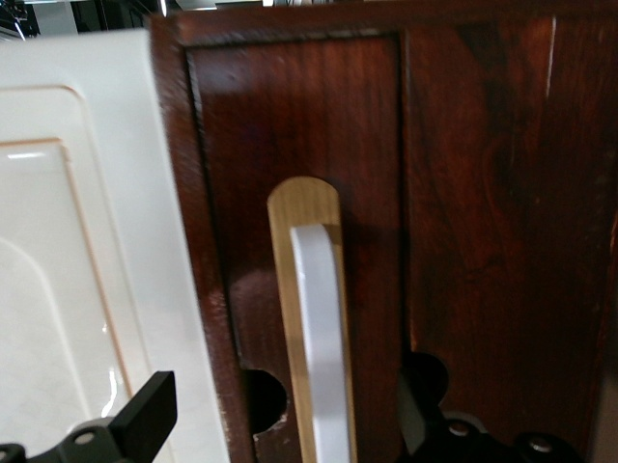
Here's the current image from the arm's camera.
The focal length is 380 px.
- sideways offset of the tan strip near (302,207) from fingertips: Right: 0.8 cm
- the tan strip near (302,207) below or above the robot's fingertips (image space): Above
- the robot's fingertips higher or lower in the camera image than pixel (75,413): Higher
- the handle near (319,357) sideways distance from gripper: Right: 1.5 cm
